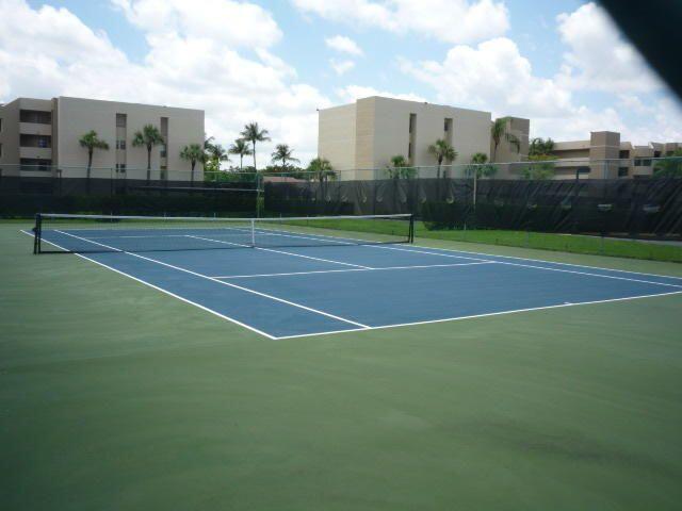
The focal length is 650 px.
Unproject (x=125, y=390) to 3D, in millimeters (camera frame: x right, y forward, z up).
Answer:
(-1632, 4898, -1020)

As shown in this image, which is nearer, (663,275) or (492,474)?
(492,474)

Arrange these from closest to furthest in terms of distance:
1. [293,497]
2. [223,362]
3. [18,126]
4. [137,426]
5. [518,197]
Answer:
[293,497] < [137,426] < [223,362] < [518,197] < [18,126]

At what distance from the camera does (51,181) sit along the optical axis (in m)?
28.3

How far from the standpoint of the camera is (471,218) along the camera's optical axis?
2309 centimetres

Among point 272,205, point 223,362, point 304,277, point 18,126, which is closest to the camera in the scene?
point 223,362

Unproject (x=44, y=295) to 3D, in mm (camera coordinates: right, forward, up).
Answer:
(-4200, 9164, -565)

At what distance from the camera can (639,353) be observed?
6.41 meters

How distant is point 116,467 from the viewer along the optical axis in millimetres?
3484

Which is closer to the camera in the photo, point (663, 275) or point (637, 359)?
point (637, 359)

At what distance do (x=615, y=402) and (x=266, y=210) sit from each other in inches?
1169

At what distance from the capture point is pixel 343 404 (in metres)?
4.71

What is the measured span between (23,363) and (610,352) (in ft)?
18.0

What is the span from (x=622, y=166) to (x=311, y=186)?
1539 centimetres

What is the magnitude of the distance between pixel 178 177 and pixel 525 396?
54105 mm

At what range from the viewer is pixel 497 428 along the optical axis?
4.25 metres

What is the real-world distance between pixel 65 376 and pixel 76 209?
83.5ft

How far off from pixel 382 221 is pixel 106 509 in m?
23.7

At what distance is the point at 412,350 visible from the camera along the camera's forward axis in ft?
20.9

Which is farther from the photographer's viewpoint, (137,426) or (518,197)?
(518,197)

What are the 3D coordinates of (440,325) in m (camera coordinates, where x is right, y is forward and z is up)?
(1.17, 7.61, -0.82)

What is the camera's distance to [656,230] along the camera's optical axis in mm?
16875

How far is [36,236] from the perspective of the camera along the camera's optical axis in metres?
15.1
